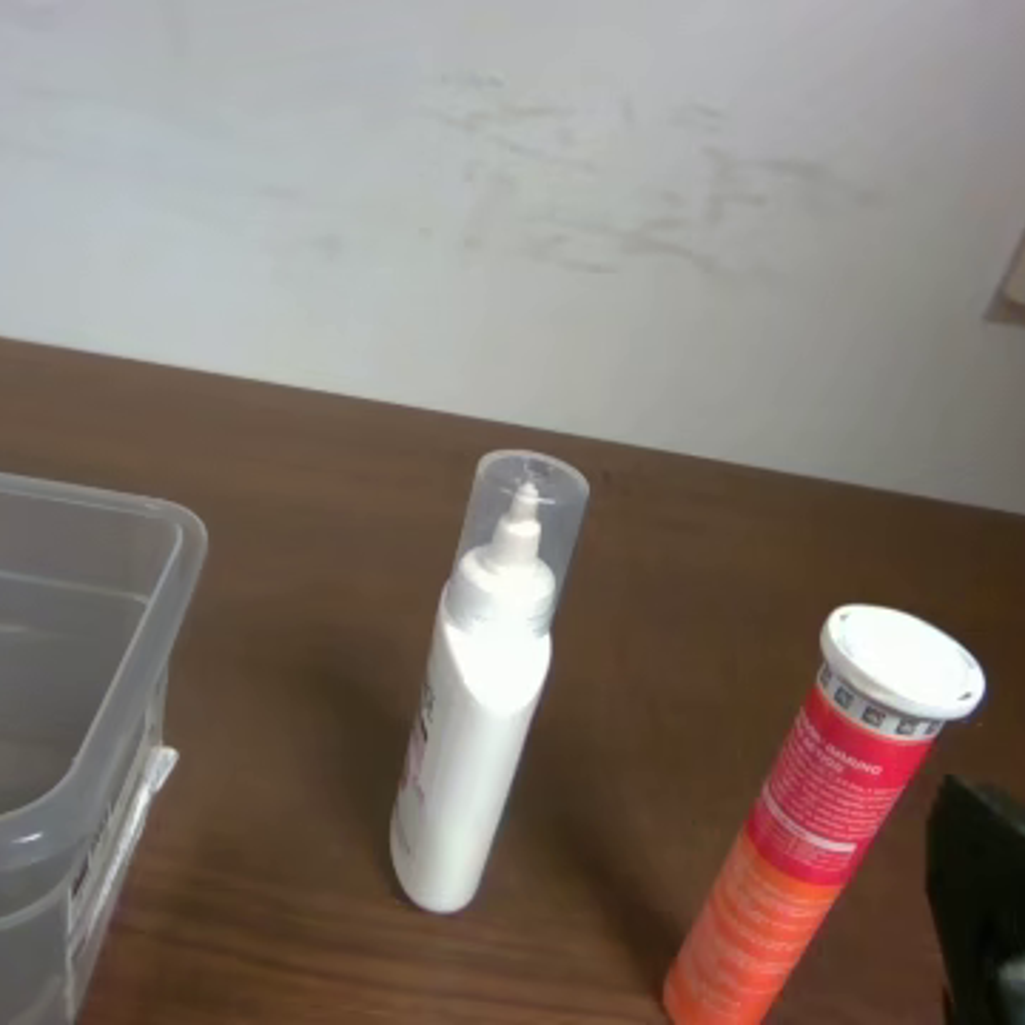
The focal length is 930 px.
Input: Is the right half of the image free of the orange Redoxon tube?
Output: no
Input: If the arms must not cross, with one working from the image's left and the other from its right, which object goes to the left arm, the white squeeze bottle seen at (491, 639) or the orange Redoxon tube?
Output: the white squeeze bottle
